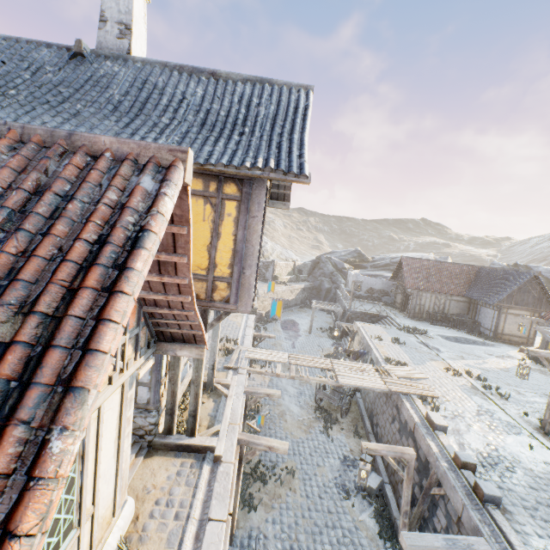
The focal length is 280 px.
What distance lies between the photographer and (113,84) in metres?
6.71

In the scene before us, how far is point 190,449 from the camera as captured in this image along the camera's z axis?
7098mm

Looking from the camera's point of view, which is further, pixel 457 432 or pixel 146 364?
pixel 457 432

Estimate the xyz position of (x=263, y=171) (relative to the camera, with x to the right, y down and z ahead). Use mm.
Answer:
(-235, -2102, 5582)

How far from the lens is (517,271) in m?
23.2

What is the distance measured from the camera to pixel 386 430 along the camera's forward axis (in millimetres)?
12195

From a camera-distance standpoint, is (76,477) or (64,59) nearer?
(76,477)

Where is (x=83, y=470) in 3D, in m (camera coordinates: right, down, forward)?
(-2.53, 2.59, 3.64)

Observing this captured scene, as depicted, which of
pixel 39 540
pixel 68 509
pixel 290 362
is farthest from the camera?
pixel 290 362

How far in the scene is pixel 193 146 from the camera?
228 inches

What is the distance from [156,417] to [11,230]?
6523 mm

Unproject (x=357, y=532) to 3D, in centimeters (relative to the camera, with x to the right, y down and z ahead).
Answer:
(266, 836, 893)

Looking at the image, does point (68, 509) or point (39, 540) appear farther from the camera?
point (68, 509)

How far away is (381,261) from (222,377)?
1689 inches

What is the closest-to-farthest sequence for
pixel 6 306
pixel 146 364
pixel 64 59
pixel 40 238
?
pixel 6 306 → pixel 40 238 → pixel 146 364 → pixel 64 59

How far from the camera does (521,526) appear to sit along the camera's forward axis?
625 centimetres

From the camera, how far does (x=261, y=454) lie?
1152 centimetres

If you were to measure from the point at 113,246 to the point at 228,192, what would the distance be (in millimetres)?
4237

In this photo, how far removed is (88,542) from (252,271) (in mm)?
5085

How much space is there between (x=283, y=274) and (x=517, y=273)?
26758 millimetres

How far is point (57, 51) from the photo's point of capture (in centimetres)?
721

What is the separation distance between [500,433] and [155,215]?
520 inches

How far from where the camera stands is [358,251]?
5022 cm
